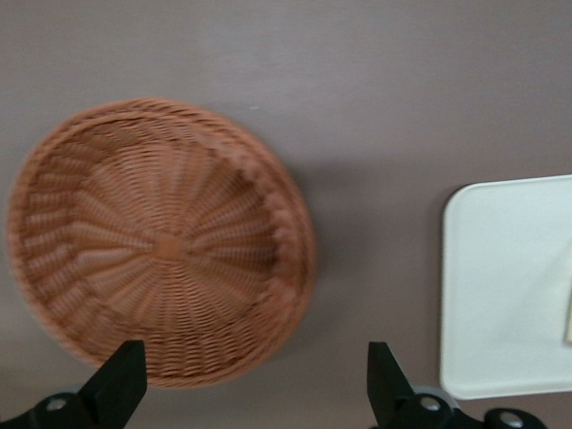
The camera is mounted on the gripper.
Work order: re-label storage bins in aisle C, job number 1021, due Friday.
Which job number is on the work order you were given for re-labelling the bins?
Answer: The job number is 1021.
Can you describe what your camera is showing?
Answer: A round woven brown basket and part of a pale, round-cornered tray or board sit on a plain grey-brown surface, with two black gripper fingers at the bottom edge.
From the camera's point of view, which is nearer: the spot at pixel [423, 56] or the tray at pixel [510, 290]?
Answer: the spot at pixel [423, 56]
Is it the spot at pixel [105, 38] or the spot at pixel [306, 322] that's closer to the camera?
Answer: the spot at pixel [105, 38]
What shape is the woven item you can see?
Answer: Round, like a shallow bowl
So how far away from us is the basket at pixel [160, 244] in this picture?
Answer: 40.1 centimetres
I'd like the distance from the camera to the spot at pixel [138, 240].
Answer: 40.1 centimetres
